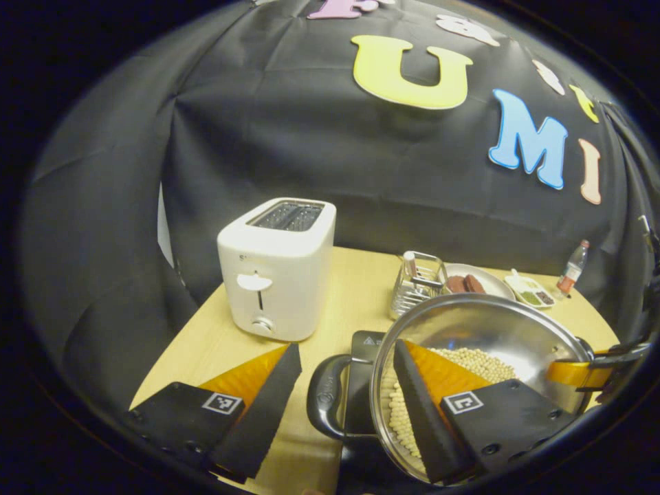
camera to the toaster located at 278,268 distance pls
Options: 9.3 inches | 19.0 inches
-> 9.3 inches
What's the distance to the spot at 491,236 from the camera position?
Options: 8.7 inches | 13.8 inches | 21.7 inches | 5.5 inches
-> 21.7 inches
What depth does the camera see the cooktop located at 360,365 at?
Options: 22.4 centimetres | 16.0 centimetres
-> 22.4 centimetres
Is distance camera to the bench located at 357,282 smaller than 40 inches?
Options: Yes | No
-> Yes
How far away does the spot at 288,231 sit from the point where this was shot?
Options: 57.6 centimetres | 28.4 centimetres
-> 28.4 centimetres
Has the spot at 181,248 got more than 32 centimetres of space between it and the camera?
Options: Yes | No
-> Yes
